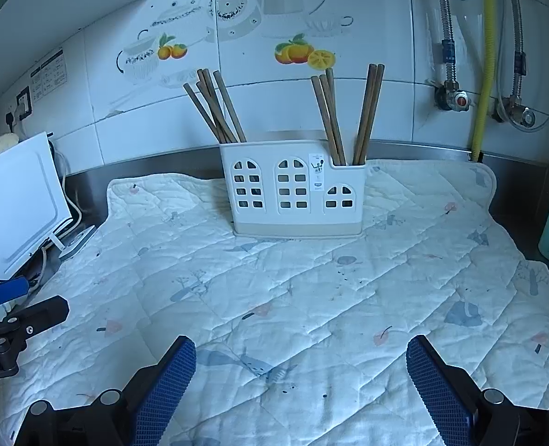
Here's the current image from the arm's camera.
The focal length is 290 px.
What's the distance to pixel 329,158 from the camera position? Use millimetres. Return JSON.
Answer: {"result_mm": 349}
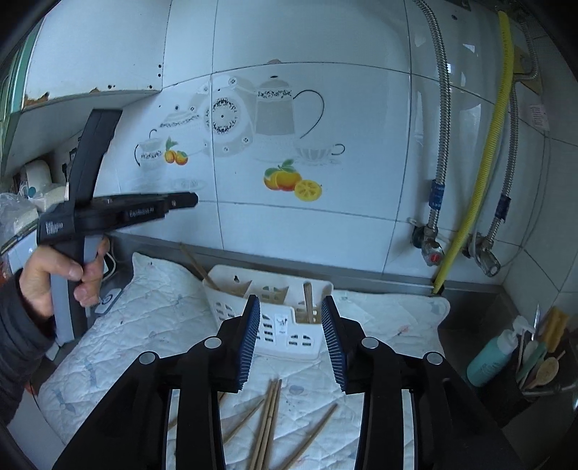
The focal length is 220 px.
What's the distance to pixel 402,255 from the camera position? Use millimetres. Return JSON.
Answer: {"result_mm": 374}
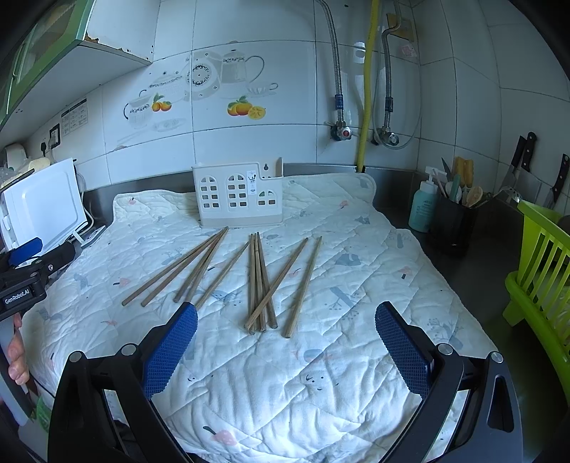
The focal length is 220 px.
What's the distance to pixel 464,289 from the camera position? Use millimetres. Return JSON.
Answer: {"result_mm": 278}
